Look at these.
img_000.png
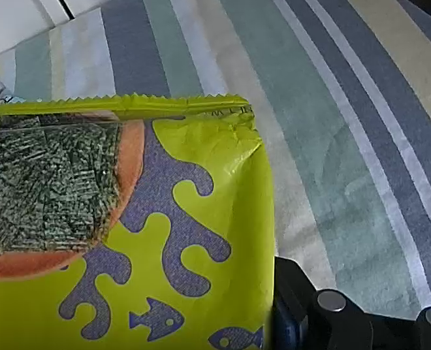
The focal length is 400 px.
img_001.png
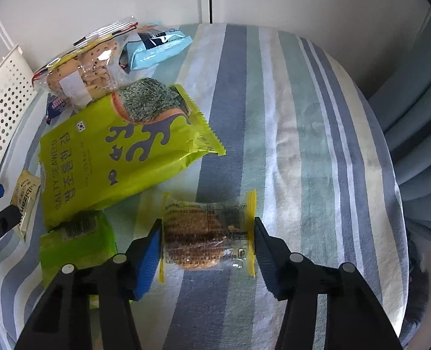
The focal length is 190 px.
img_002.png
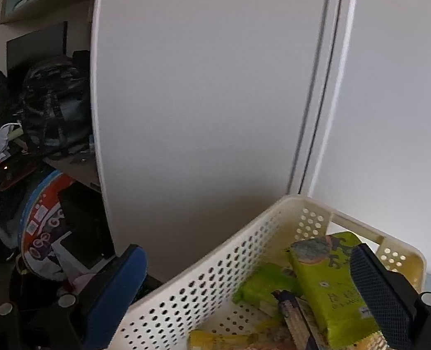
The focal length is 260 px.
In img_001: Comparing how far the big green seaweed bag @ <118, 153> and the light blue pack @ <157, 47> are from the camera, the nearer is the big green seaweed bag.
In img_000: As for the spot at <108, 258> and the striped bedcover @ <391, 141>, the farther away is the striped bedcover @ <391, 141>.
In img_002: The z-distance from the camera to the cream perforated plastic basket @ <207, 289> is 22 cm.
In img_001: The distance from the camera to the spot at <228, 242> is 10 cm.
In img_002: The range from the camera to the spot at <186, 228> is 49 cm.
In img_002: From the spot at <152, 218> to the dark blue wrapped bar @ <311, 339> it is 42 cm.
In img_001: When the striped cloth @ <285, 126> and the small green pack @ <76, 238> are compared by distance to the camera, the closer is the small green pack.
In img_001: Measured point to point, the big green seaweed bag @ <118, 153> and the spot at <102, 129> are 3 cm apart.
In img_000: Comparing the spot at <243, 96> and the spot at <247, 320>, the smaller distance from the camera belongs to the spot at <247, 320>.
